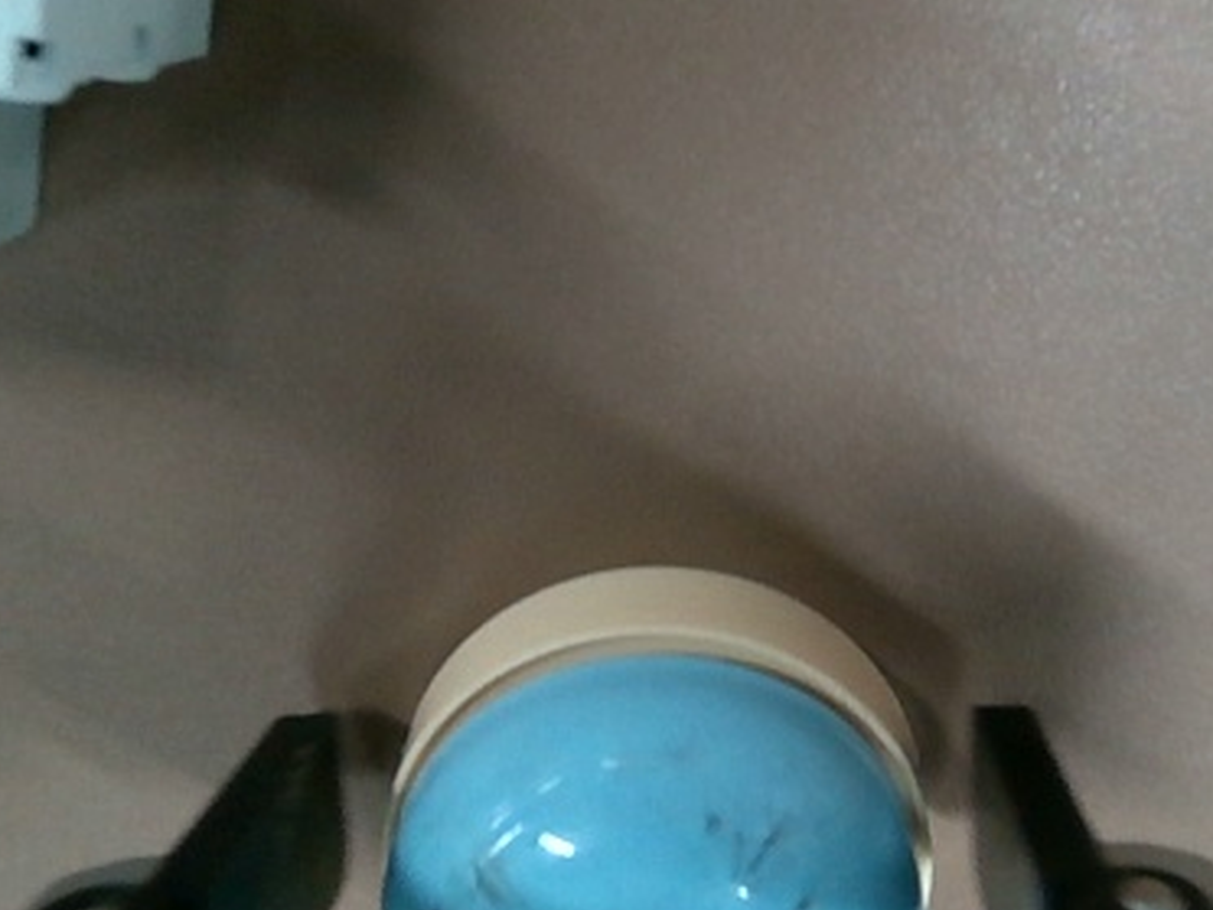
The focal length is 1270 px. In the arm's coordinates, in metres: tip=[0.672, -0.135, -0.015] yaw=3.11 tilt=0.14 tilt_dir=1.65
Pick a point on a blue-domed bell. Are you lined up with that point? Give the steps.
Blue-domed bell: pixel (663, 859)
Going straight down, the gripper lands at: (654, 748)
Gap right in the picture ~ 0.002 m
Gap up in the picture ~ 0.016 m (measured in the arm's xy plane; from this camera angle, the point appears below the landing spot)
Picture right, in the arm's axes = (cos(yaw), sin(yaw)) = (cos(3.11), sin(3.11)) = (-1.000, 0.032)
Picture up, in the arm's axes = (-sin(yaw), cos(yaw)) = (-0.032, -1.000)
Move = gap right * picture right + gap up * picture up = 0.002 * (-1.000, 0.032) + 0.016 * (-0.032, -1.000) = (-0.003, -0.016) m
Target = tip + move = (0.672, -0.135) + (-0.003, -0.016) = (0.669, -0.151) m
Distance to move = sqrt((-0.003)**2 + (-0.016)**2) = 0.016 m
Lined up (within 0.02 m)? 0.016 < 0.02, so yes
